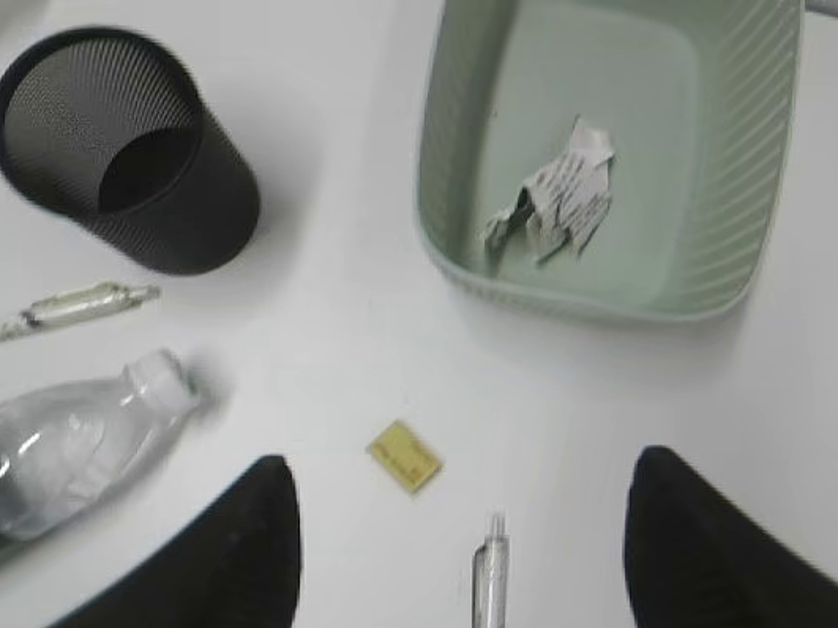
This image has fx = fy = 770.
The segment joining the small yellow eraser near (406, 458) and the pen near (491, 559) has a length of 63 mm.
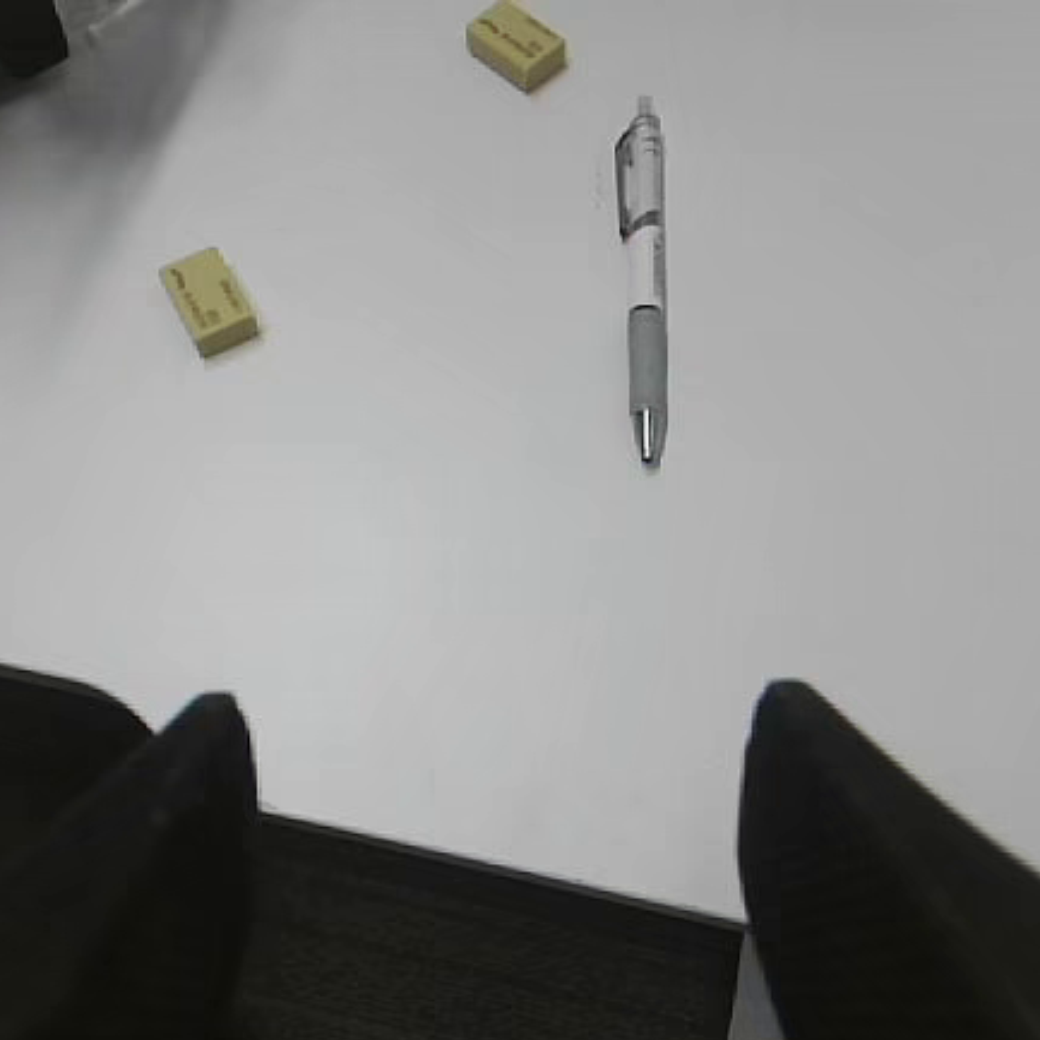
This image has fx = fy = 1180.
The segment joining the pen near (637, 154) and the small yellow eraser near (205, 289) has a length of 155 mm.
